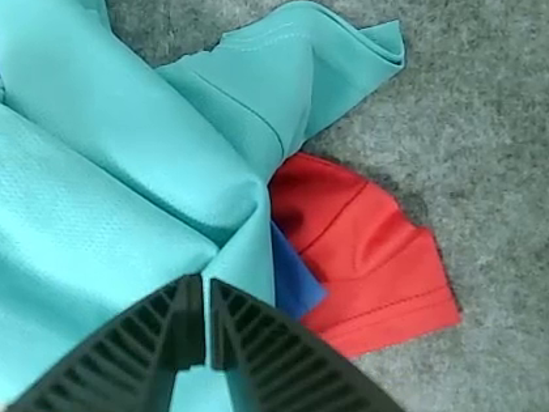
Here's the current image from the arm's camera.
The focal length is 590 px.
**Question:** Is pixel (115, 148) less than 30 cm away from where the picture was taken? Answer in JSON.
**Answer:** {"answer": true}

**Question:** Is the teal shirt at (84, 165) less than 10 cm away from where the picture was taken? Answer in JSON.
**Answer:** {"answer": false}

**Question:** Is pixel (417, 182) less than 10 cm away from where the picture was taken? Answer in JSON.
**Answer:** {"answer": false}

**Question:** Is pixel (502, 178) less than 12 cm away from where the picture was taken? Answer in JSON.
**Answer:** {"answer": false}

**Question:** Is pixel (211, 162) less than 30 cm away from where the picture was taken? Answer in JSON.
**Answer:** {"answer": true}

